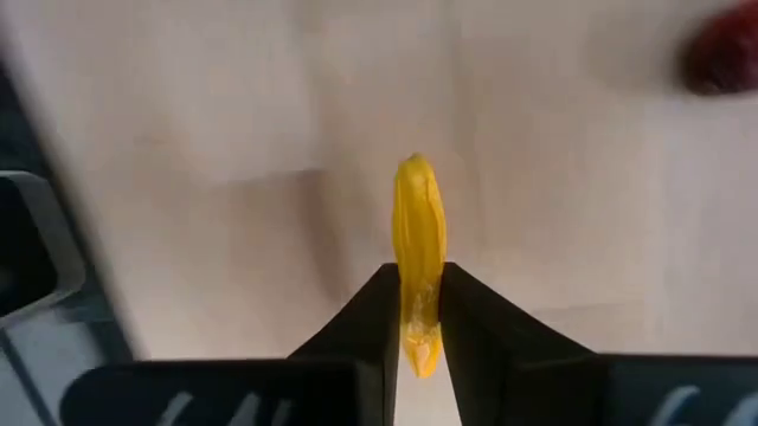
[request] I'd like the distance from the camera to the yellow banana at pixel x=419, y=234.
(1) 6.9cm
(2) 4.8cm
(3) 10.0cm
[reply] 3
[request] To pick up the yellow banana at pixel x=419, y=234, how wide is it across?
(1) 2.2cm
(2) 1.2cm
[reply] 2
